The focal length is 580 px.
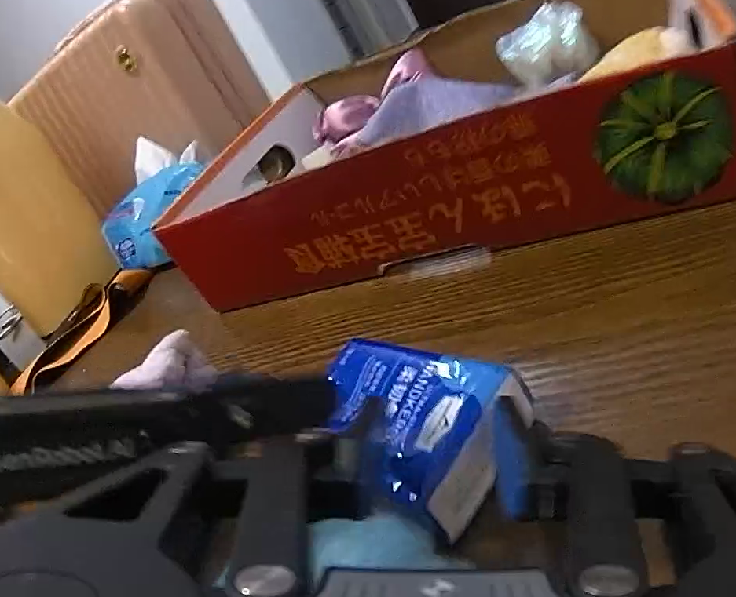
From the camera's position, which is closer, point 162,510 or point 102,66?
point 162,510

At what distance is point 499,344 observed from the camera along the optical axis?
22.5cm

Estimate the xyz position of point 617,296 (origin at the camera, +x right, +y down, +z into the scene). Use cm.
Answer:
(9.6, 0.0, 21.0)

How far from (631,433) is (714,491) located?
3.96 inches

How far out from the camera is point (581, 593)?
54 millimetres

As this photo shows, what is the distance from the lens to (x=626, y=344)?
0.626 feet

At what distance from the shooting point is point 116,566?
58mm

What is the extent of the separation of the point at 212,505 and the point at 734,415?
145 millimetres

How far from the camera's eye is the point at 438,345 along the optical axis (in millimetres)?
244

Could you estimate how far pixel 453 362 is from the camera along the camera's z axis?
153 mm

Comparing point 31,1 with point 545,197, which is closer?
point 545,197

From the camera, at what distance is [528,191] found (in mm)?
245

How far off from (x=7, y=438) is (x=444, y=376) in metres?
0.108

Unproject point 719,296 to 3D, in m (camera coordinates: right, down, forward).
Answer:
(0.124, 0.000, 0.181)

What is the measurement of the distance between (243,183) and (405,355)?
28.8cm

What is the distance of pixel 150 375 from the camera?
0.280 metres

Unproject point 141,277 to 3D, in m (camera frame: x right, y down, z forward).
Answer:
(-0.211, -0.018, 0.516)

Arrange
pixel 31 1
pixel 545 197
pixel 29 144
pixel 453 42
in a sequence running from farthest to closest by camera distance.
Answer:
pixel 31 1
pixel 29 144
pixel 453 42
pixel 545 197

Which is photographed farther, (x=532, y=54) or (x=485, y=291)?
(x=532, y=54)

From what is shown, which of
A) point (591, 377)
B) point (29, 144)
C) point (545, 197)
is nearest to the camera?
point (591, 377)

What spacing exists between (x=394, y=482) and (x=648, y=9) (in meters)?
0.387

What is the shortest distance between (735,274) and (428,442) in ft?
0.439

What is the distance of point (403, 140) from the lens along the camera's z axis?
9.68 inches
